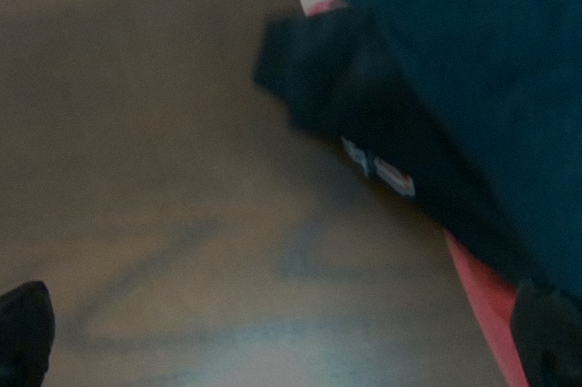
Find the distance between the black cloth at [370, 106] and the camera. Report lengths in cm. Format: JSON {"value_cm": 24.7}
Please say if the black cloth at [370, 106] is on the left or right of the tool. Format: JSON {"value": "right"}
